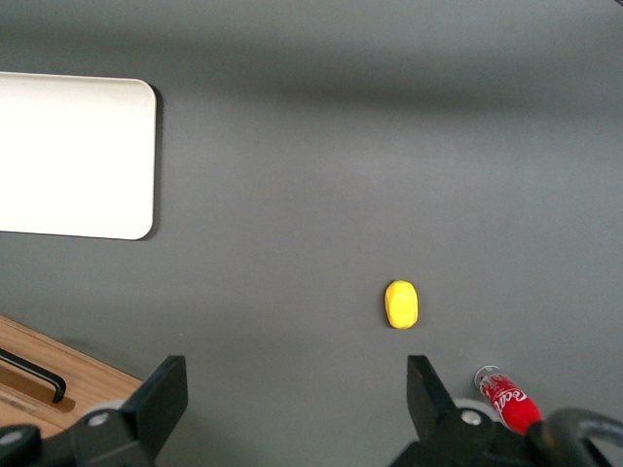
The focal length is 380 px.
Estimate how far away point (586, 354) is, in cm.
63.4
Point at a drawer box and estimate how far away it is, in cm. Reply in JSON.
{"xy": [49, 379], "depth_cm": 52.6}
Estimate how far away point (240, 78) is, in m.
0.612
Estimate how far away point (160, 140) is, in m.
0.624
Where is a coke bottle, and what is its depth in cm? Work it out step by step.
Position in the image: (506, 397)
Edges: (494, 411), (518, 387)
Size in pixels = √((518 − 494)² + (411 − 387)²) = 34 px
Physical size ≈ 4.9 cm
Depth = focal length × physical size / size in pixels = 380 × 4.9 / 34 = 54.8 cm
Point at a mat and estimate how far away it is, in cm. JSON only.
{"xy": [340, 146], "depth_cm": 61.7}
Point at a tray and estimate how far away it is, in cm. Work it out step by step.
Position in the image: (73, 157)
Edges: (74, 236), (79, 76)
Size in pixels = √((79 − 74)² + (236 − 76)²) = 160 px
Physical size ≈ 26.8 cm
Depth = focal length × physical size / size in pixels = 380 × 26.8 / 160 = 63.6 cm
